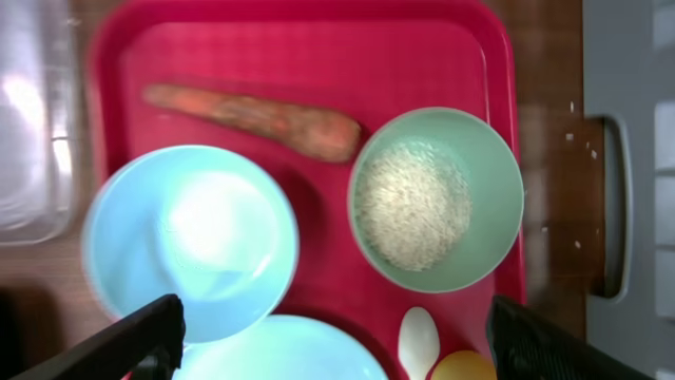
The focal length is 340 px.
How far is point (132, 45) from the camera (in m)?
0.236
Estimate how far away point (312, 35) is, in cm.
25.3
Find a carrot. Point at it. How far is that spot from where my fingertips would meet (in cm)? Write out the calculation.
Where the fingertips would meet: pixel (334, 312), depth ≈ 9.5 cm
Carrot: pixel (253, 116), depth ≈ 22.4 cm
Forward = object depth - fingertip depth = 22.4 - 9.5 = 12.9 cm
Right of the fingertips ≈ -5.5 cm
Down from the fingertips ≈ -8.2 cm
Distance = √(forward² + right² + down²) = √(12.9² + (-5.5)² + (-8.2)²) = 16.2 cm
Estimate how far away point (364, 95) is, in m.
0.260
